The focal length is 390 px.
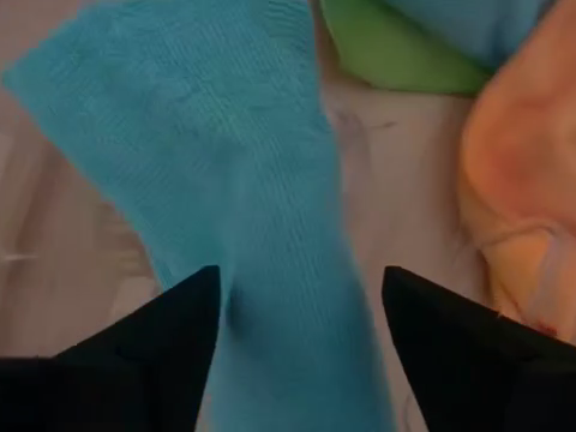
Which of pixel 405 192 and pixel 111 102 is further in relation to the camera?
pixel 405 192

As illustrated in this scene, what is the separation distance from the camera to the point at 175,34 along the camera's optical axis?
0.370 ft

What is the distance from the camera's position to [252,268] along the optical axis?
114mm

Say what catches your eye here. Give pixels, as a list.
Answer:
- blue towel [233, 180]

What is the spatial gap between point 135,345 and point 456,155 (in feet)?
0.57

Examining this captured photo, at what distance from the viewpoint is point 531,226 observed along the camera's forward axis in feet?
0.56

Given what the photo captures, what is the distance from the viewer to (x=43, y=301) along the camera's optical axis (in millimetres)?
154

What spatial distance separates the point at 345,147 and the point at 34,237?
0.14 m

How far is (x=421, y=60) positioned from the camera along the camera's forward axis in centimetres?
17.5

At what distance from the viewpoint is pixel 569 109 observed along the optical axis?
16.2 centimetres

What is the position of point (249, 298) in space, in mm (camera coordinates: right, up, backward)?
(-12, -24, -114)

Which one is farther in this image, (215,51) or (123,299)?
(123,299)

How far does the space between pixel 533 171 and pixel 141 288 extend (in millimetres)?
173

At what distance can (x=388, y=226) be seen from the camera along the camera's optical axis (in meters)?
0.19

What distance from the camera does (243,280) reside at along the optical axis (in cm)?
11.4

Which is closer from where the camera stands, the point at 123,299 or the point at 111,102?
the point at 111,102

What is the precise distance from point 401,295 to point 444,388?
0.02m

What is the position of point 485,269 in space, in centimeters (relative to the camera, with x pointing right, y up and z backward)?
(10.0, -2.7, -20.0)
